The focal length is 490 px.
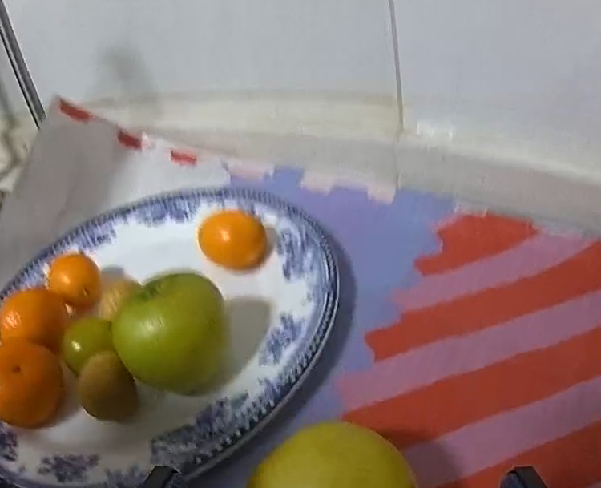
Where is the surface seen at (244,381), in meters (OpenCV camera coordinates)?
(-0.022, 0.054, 0.189)

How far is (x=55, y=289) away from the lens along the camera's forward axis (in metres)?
0.253

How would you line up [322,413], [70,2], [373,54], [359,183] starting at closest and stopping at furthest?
[322,413] < [373,54] < [359,183] < [70,2]

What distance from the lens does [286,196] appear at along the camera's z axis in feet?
0.987

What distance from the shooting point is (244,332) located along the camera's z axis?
0.217m

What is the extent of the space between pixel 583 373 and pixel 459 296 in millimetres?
68

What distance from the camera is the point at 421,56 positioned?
0.799ft

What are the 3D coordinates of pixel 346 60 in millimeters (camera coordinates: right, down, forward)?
(24, -106, 269)

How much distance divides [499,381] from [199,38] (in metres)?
0.281

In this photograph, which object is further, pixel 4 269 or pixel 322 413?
pixel 4 269

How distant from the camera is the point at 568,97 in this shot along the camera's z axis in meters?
0.209

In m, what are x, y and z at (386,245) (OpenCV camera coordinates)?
(0.044, 0.000, 0.253)

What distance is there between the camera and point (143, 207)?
32.3 centimetres

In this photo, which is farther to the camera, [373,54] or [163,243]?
[163,243]

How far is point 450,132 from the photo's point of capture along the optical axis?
25.8 cm

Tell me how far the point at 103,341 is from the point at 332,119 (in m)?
0.181

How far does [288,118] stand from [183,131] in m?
0.090

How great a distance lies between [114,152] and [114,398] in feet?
0.702

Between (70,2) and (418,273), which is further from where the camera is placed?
(70,2)

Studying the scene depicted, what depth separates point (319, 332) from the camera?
0.651 feet

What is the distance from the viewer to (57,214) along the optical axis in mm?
320

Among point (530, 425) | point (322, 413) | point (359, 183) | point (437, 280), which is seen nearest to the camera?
point (530, 425)

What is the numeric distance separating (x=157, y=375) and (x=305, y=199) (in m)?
0.150
